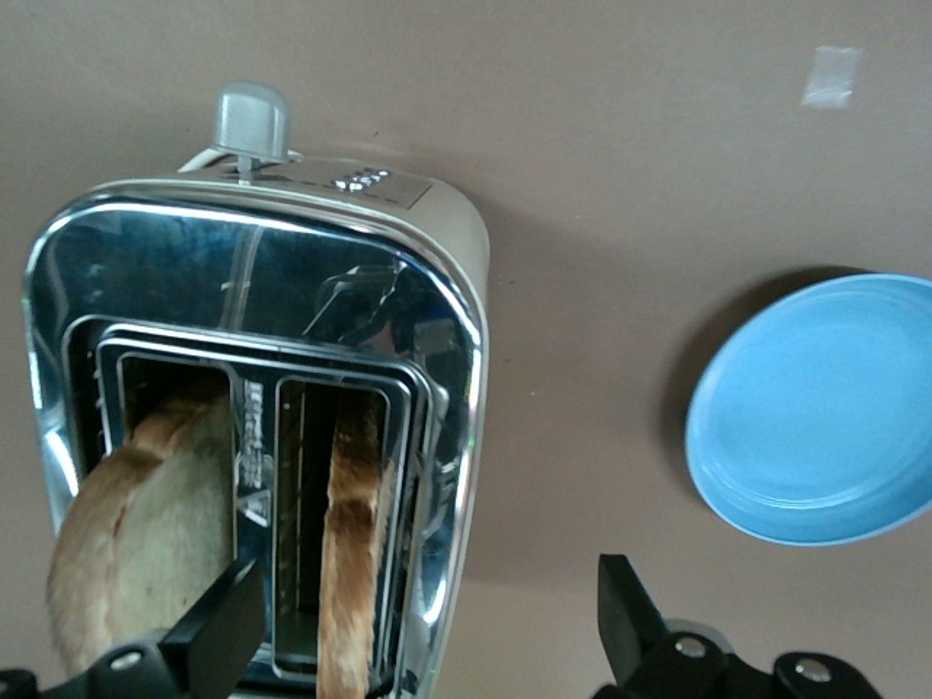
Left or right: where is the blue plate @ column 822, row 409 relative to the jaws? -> right
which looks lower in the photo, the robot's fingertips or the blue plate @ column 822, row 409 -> the robot's fingertips
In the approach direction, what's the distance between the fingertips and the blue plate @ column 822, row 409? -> 21.9 centimetres
